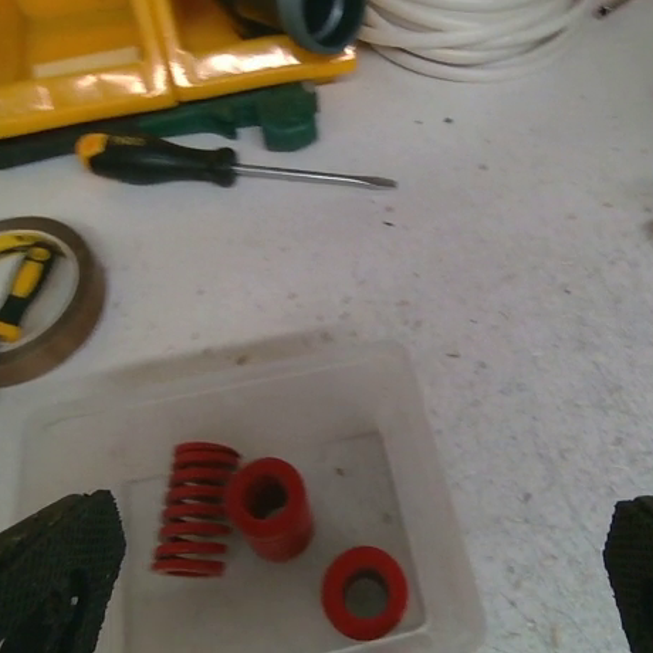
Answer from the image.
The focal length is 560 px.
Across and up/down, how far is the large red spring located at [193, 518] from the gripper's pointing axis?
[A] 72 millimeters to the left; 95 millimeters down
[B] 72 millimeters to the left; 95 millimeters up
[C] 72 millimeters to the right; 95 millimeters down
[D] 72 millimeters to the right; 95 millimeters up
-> [A]
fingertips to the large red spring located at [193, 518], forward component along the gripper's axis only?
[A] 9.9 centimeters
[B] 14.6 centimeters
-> [A]
